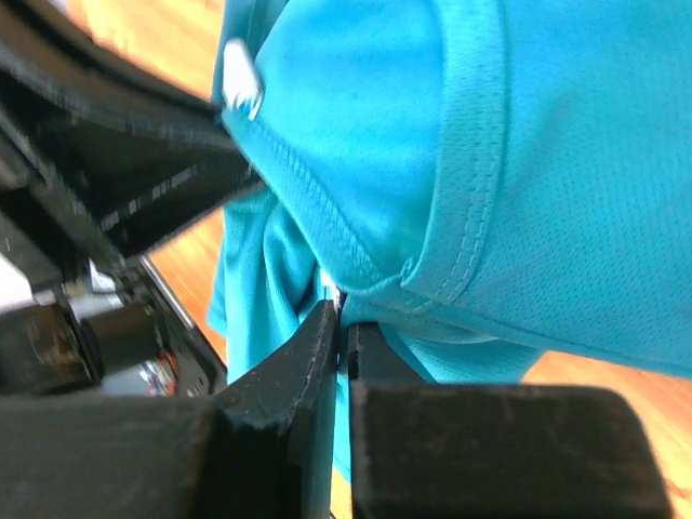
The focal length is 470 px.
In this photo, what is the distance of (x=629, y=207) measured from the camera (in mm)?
96

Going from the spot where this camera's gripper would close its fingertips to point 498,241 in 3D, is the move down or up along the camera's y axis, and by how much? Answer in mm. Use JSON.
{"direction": "up", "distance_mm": 21}

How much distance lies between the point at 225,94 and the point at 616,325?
0.135 metres

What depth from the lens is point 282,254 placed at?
0.684ft

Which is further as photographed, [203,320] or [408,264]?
[203,320]

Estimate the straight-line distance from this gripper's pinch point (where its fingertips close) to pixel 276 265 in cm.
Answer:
6.8

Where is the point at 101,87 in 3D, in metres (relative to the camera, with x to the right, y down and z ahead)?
(-0.076, -0.054, 0.147)

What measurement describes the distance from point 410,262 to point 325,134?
45 mm

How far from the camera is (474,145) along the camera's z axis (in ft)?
0.333

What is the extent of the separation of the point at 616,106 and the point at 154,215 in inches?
6.42

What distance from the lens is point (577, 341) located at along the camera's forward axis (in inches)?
4.25

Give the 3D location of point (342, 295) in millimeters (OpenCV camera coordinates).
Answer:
(-1, 10, 128)

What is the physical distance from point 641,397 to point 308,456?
0.462ft

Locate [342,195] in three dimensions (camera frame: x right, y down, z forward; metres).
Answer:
(-0.001, -0.018, 0.127)

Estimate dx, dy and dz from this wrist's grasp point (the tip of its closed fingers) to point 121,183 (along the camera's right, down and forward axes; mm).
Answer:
(-82, -45, 22)

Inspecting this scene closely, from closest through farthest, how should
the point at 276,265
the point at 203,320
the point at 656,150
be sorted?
the point at 656,150 → the point at 276,265 → the point at 203,320

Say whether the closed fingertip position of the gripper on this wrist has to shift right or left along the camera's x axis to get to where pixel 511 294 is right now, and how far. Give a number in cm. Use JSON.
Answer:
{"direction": "right", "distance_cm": 3.8}

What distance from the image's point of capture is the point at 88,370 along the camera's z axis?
1.302 ft

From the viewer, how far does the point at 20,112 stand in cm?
13.1

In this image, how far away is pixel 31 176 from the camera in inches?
5.47

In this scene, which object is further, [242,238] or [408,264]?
[242,238]

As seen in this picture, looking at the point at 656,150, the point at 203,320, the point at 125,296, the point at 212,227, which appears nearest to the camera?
the point at 656,150

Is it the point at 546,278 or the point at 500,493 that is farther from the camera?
the point at 546,278

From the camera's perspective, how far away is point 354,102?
12.5 cm

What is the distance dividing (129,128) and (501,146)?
0.117 metres

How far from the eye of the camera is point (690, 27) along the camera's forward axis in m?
0.095

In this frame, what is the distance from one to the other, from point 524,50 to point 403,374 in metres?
0.075
